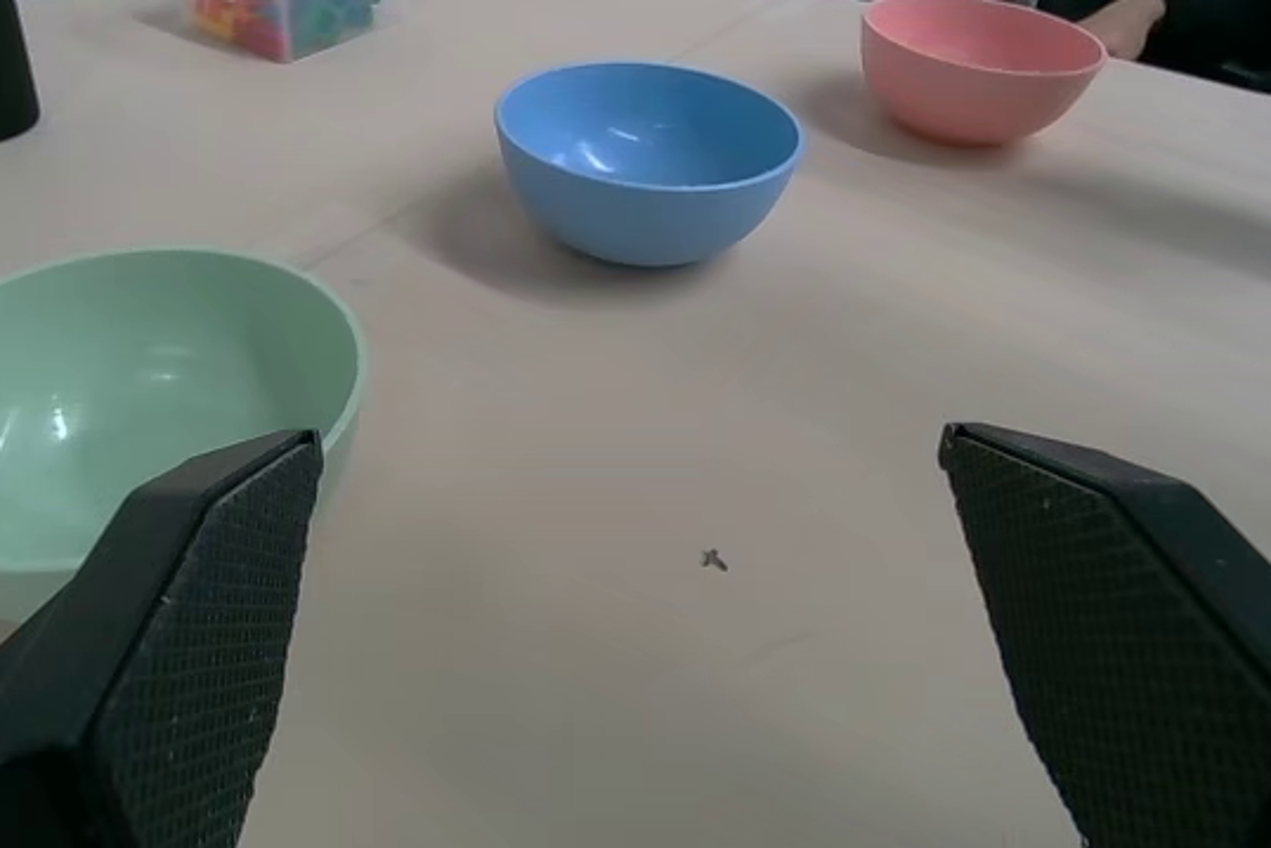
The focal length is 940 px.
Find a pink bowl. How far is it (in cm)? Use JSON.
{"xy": [969, 72], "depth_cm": 47.6}
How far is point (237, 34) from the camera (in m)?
0.59
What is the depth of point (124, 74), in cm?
54.9
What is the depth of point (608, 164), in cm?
46.0
